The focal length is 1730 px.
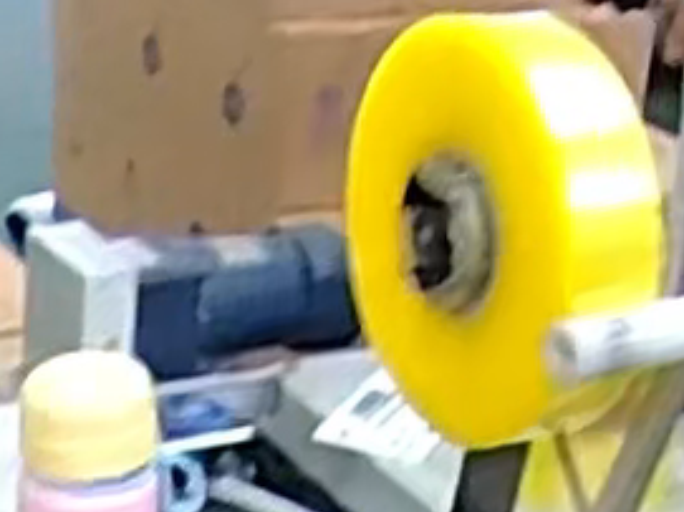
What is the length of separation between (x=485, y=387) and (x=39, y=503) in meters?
0.209

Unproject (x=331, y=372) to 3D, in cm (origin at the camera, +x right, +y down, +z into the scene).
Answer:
(-0.6, 7.8, 117.8)

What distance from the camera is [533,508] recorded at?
2.983 ft

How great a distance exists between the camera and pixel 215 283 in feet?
3.962

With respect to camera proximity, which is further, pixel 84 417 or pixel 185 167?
pixel 185 167

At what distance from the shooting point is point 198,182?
2.885 metres

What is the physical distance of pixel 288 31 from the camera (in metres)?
2.703

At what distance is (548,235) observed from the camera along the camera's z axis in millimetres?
757

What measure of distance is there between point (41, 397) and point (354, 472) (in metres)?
0.368

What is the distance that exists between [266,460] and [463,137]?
43.8 centimetres

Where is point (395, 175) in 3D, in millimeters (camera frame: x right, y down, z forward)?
(26, -39, 848)

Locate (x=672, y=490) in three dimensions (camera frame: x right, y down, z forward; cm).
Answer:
(21.8, 15.5, 113.2)

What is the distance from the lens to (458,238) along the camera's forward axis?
800 mm

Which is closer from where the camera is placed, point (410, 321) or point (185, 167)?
point (410, 321)

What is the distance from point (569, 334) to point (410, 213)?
14.0 cm

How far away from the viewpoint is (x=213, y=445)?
1152 mm

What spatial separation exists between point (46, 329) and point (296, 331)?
18.2 centimetres

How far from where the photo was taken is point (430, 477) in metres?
1.088

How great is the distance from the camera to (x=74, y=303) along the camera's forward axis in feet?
3.765

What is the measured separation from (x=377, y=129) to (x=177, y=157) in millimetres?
2098
